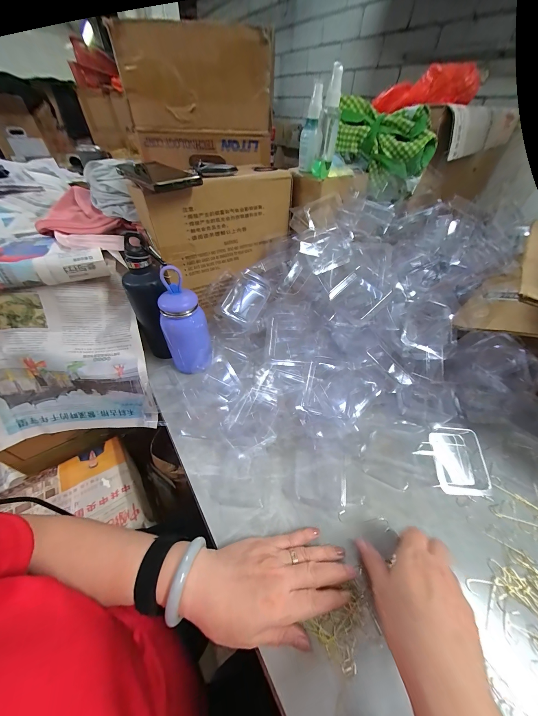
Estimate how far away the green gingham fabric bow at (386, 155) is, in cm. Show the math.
Endpoints: (342, 96), (406, 198)
Actual size ~ 23.6 cm
Size in pixels = sqrt((406 - 342)**2 + (198 - 96)**2) = 120 px
Focal length ~ 240 px
Depth = focal length * actual size / size in pixels = 240 * 23.6 / 120 = 47.2 cm
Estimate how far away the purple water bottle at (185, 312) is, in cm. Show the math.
Endpoints: (166, 265), (197, 372)
Actual size ~ 19.5 cm
Size in pixels = sqrt((197 - 166)**2 + (372 - 265)**2) = 111 px
Depth = focal length * actual size / size in pixels = 240 * 19.5 / 111 = 42.2 cm
